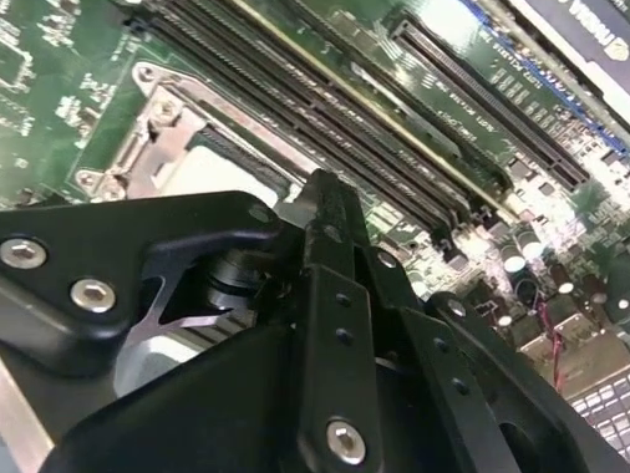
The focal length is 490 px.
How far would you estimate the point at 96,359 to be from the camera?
0.07 m

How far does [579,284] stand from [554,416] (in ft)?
0.48

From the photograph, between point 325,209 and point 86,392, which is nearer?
point 86,392

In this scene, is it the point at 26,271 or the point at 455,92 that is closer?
the point at 26,271

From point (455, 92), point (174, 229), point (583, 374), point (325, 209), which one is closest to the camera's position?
point (174, 229)

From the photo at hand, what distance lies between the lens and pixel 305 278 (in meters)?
0.10

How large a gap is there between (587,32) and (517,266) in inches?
5.11

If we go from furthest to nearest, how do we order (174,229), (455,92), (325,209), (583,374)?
(583,374), (455,92), (325,209), (174,229)

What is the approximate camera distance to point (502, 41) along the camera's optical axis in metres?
0.17

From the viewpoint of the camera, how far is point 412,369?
8.8 cm

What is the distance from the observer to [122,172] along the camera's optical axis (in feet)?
0.64

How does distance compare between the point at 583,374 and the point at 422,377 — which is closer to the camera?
the point at 422,377

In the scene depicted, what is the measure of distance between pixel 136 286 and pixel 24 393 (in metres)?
0.02

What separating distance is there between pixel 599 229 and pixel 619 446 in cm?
8.3

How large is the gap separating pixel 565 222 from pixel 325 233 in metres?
0.13

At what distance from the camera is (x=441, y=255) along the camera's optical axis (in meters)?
0.22

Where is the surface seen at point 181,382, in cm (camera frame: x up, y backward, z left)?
(-2.0, -6.8, 1.9)

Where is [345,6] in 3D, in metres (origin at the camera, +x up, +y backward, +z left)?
(0.075, -0.160, -0.010)

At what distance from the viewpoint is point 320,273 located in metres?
0.10

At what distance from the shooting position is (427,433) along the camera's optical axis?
78 mm

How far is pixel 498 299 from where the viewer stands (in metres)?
0.23

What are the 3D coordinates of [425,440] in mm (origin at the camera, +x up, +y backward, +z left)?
(-32, -78, -17)

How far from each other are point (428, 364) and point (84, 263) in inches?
2.33
